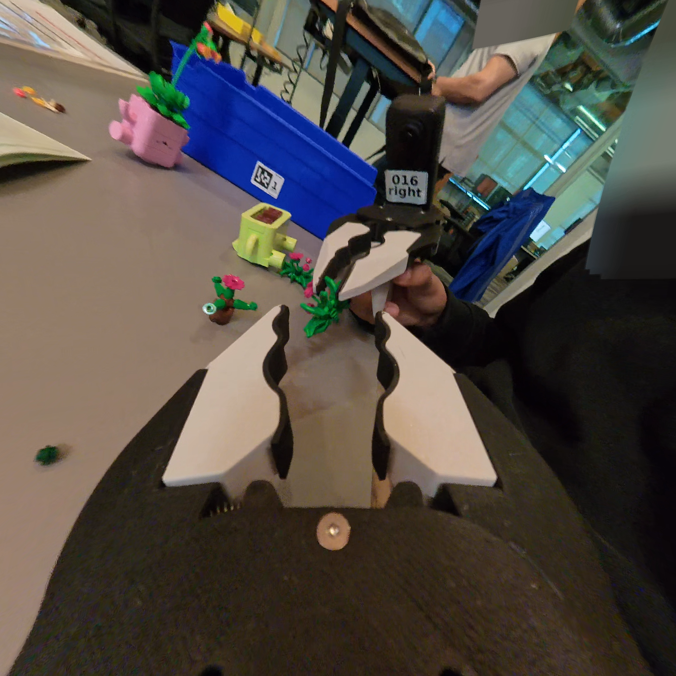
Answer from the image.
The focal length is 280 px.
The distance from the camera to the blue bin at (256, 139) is 0.360 m.
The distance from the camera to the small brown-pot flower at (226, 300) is 0.204 m.
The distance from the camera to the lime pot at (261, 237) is 0.273 m.
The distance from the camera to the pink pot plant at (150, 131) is 0.289 m.
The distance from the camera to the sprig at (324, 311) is 0.177 m.
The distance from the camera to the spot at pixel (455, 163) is 1.578 m.
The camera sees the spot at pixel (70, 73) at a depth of 0.364 m.
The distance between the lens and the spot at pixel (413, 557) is 0.047 m.
